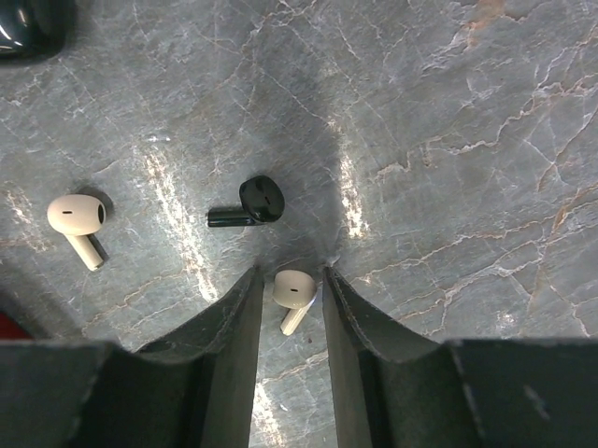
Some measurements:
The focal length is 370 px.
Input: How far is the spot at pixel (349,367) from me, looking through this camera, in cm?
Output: 7.5 cm
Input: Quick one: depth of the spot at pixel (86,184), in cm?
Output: 13.7 cm
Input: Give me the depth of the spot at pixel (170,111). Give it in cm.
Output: 12.9 cm
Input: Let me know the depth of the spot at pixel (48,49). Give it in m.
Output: 0.110 m
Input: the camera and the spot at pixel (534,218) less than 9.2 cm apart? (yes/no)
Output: no
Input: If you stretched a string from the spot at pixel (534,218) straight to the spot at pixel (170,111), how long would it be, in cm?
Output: 14.9 cm
